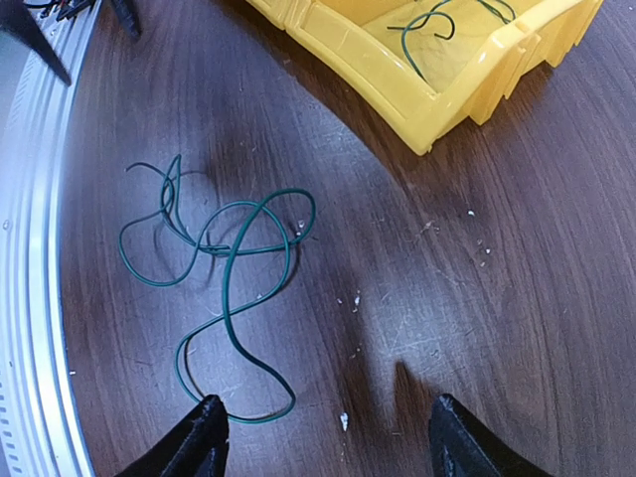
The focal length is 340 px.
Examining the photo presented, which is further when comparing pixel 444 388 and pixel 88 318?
pixel 88 318

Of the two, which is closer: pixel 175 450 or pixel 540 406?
pixel 175 450

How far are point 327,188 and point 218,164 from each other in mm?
69

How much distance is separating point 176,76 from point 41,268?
0.604 feet

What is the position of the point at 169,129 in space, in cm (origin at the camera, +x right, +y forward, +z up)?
(-10.5, 20.8, 7.3)

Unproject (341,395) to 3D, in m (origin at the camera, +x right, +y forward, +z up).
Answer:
(0.009, 0.153, -0.078)

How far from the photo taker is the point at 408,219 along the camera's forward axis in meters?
0.170

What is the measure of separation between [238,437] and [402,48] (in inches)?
10.01

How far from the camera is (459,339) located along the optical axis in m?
0.152

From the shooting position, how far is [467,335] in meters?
0.152

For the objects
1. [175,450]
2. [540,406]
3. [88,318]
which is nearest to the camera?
[175,450]

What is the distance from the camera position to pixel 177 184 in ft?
0.639

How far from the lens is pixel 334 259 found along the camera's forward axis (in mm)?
170

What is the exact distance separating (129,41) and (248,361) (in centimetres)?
30.2

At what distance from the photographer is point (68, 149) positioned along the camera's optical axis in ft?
0.733

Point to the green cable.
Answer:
(238, 248)

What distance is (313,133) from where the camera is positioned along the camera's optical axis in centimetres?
19.0

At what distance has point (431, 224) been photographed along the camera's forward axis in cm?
16.8
